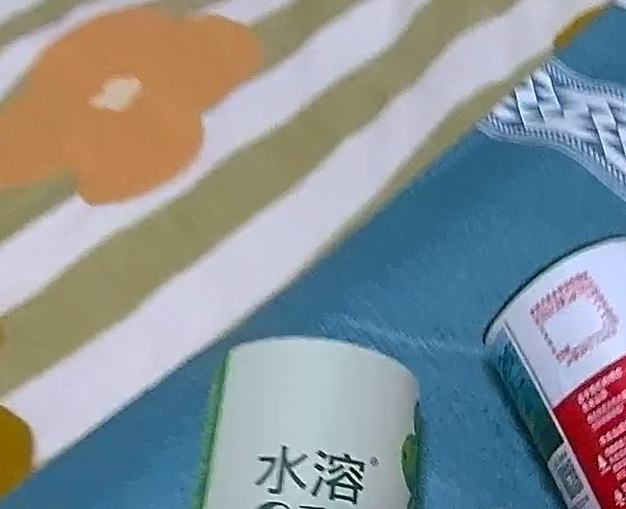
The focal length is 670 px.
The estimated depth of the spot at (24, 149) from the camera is 0.577 m.
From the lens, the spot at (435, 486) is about 0.199 m away.
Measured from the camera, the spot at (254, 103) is 0.575 m away.
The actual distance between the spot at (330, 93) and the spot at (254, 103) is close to 0.066 m.
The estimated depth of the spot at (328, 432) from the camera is 0.154 m.
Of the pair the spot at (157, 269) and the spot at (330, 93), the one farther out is the spot at (330, 93).
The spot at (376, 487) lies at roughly 0.151 m from the camera.
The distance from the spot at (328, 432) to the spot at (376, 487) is 0.018 m.
